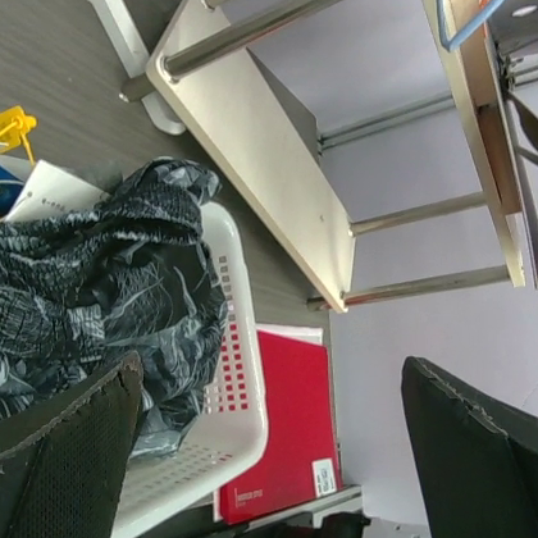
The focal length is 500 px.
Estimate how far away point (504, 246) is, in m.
0.662
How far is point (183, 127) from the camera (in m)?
0.605
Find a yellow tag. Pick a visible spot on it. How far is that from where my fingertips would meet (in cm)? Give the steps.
Where the fingertips would meet: at (276, 357), depth ≈ 14.9 cm
Yellow tag: at (7, 127), depth ≈ 30.4 cm
Ahead = object depth - fingertip depth = 30.4 - 14.9 = 15.5 cm
Right of the fingertips ≈ -16.8 cm
Down from the fingertips ≈ -12.1 cm
Straight-line distance = √(ahead² + right² + down²) = √(15.5² + (-16.8)² + (-12.1)²) = 25.9 cm
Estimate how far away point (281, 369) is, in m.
0.756
